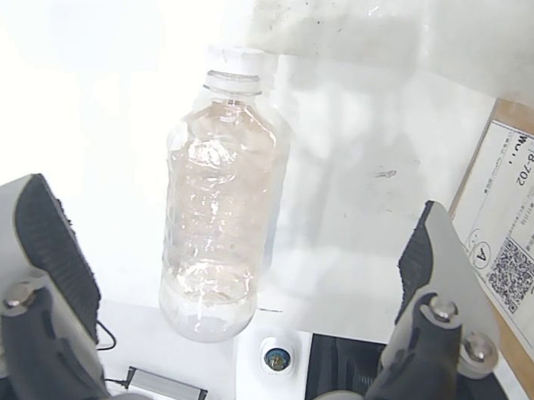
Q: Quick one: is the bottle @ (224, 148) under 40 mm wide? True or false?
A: false
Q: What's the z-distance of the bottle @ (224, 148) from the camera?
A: roughly 187 mm
